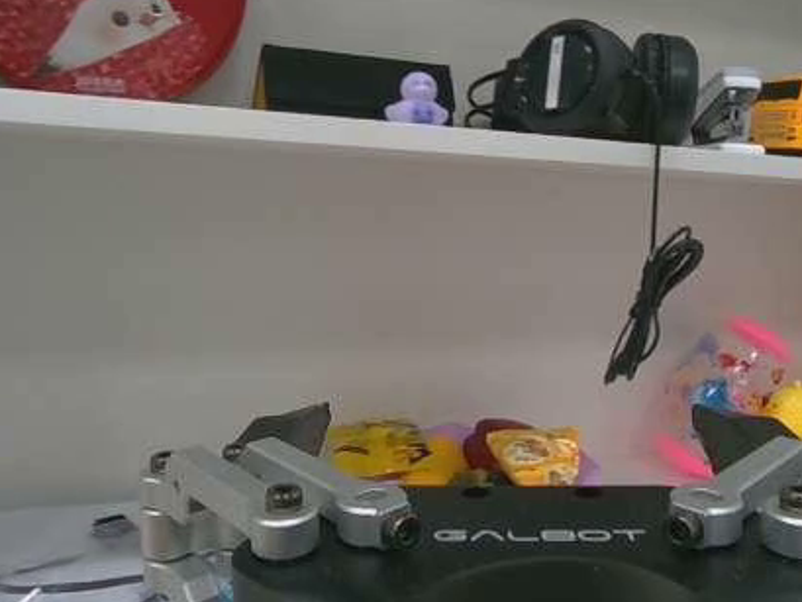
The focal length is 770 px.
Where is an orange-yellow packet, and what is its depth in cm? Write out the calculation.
Position in the image: (538, 457)
Edges: (497, 456), (579, 456)
Apparent size = 579 − 497 = 82 px
Real size ≈ 7.0 cm
Distance from the camera = focal length × real size / apparent size = 770 × 7.0 / 82 = 65.7 cm
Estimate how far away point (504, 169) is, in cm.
79.5
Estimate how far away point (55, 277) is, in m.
0.642
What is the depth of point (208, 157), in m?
0.680
